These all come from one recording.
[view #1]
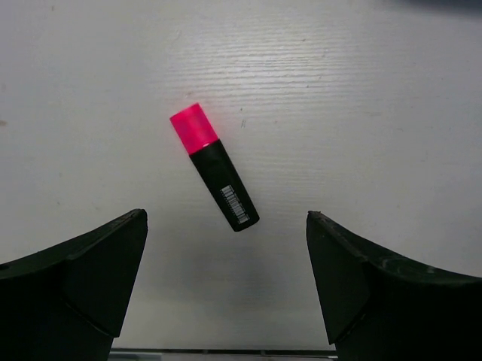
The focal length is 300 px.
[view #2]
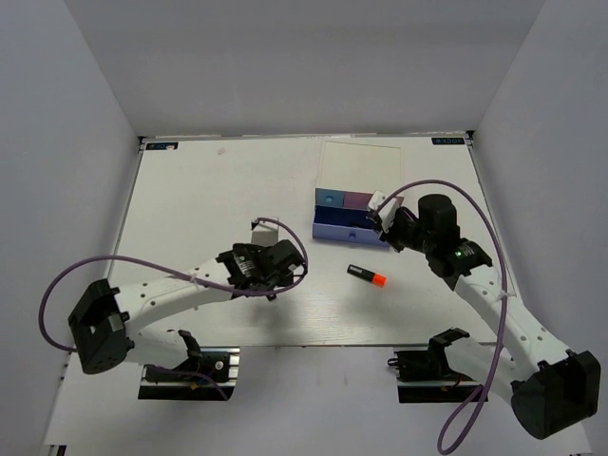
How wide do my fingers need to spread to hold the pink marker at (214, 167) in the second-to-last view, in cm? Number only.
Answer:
2.6
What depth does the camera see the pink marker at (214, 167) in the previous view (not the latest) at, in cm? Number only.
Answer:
22.6
